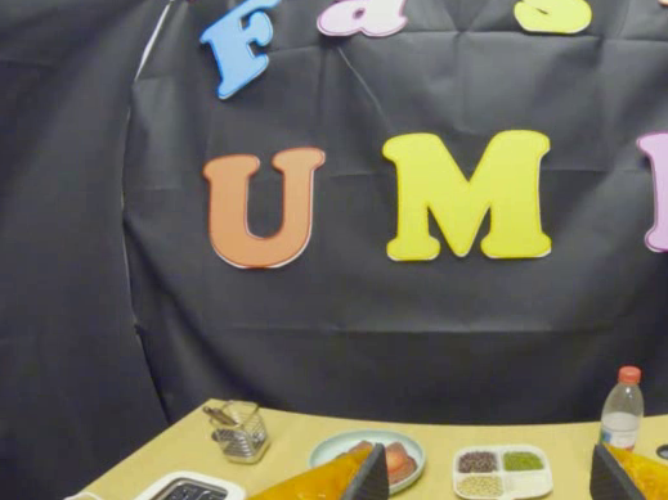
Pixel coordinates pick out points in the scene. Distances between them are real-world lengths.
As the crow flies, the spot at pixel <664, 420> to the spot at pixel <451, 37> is 1069 mm.
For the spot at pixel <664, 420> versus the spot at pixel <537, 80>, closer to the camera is the spot at pixel <664, 420>.
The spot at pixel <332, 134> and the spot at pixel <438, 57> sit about 312 mm from each other.
